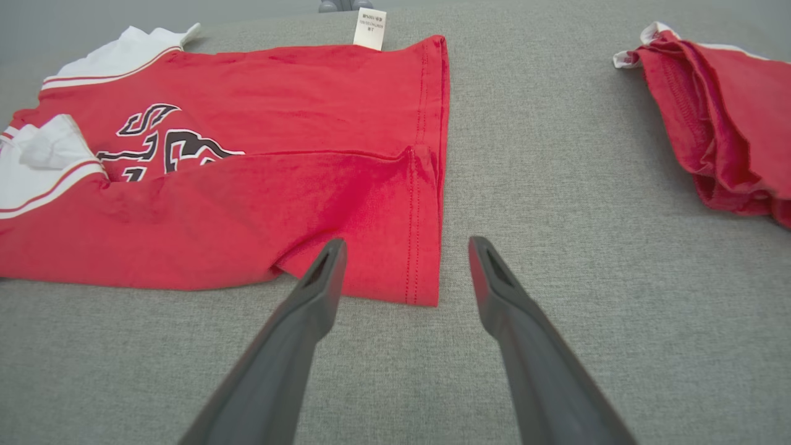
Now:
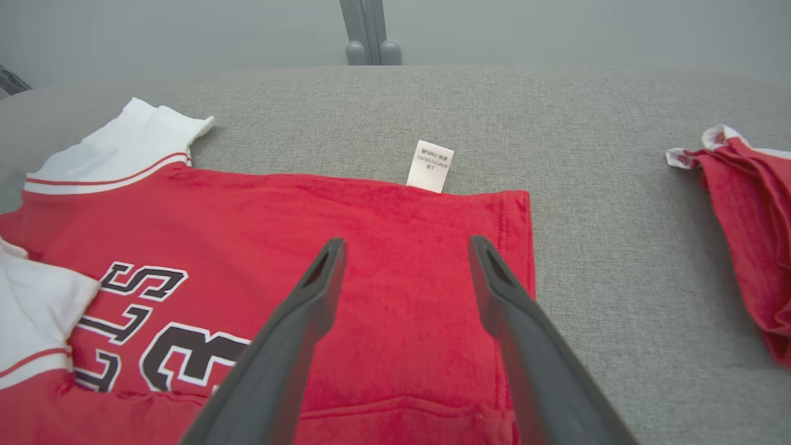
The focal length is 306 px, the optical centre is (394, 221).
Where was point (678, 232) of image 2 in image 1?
[624, 118]
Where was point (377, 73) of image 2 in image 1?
[351, 13]
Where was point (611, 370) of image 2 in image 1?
[568, 223]
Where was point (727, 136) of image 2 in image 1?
[659, 30]
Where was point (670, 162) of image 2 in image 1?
[616, 65]
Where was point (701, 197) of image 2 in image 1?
[644, 91]
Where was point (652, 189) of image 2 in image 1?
[601, 87]
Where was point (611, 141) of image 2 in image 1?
[565, 53]
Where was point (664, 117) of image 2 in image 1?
[612, 32]
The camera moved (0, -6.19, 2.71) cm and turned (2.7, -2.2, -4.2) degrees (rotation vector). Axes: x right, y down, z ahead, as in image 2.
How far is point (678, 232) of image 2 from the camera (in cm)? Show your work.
In image 1: (624, 118)
Lens distortion: too large to triangulate
Depth ≈ 19.6 cm
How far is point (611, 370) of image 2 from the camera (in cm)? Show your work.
In image 1: (568, 223)
Lens distortion: small
Corrected for the turn = (568, 223) rotated by (-2.7, 2.2, 4.2) degrees = (583, 251)
Parallax in y = 251 − 370 = -119 px
Pixels from centre = 251 − 221 = 30 px
Depth = (focal length × move down − pixels from centre × move ahead) ÷ parallax = (306 × (-6.19) − 30 × 2.71) ÷ (-119) = (-1894.14 − 81.3) ÷ (-119) = -1975.44 ÷ (-119) = 16.6 cm
